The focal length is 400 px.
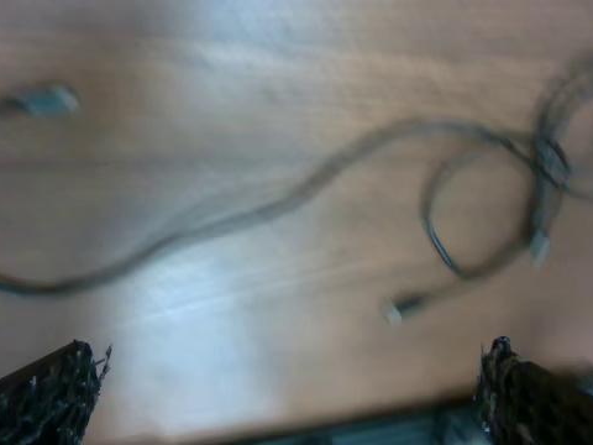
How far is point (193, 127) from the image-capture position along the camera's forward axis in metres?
0.280

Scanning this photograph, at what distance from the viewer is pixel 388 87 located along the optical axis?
12.02 inches

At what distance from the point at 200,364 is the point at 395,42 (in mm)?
314

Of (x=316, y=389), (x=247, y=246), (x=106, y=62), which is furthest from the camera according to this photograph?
(x=316, y=389)

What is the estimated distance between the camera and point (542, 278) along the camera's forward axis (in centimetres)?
43.9

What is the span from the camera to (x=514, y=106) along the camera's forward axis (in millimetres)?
341

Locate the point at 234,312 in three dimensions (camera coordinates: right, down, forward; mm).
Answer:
(-55, 78, 351)

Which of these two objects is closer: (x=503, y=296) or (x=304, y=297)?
(x=304, y=297)

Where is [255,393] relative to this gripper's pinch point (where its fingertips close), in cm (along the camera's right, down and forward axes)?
(-3.9, 13.6, 30.1)

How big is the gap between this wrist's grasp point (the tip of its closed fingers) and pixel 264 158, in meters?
0.224

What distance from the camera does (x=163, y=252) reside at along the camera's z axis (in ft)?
1.021

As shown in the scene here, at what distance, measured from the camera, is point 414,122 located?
32.3 centimetres

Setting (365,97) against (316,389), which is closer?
(365,97)

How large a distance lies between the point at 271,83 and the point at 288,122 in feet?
0.101

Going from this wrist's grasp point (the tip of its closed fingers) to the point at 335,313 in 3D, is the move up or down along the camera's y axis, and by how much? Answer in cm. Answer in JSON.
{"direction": "down", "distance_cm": 5.2}

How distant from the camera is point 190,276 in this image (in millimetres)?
326

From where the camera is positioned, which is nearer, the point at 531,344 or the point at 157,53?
the point at 157,53

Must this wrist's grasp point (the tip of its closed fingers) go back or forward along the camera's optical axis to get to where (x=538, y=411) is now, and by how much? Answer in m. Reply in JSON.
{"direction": "back", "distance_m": 0.018}

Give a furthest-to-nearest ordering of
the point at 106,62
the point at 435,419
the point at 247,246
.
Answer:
the point at 435,419 → the point at 247,246 → the point at 106,62

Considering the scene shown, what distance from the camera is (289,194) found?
32.0 centimetres

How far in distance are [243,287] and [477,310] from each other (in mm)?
259

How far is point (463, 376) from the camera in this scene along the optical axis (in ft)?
1.545

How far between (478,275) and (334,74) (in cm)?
25.6

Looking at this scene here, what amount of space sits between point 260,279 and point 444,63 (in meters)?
0.228

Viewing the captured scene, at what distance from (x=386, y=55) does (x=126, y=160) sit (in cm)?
20.1

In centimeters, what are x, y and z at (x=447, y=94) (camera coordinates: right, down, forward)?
(12.1, -10.2, 32.1)

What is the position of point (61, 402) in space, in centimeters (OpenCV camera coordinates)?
(-4.9, 3.7, 8.2)
